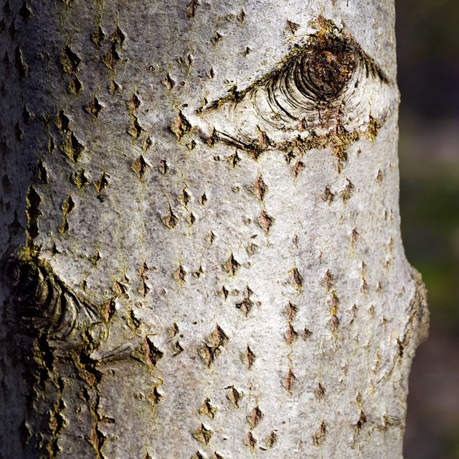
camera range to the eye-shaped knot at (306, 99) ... 542mm
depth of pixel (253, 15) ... 535mm
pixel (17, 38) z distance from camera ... 541mm
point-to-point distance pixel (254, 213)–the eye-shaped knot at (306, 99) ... 57mm
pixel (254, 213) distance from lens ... 541mm
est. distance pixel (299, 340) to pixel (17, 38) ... 191mm
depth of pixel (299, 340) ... 555mm
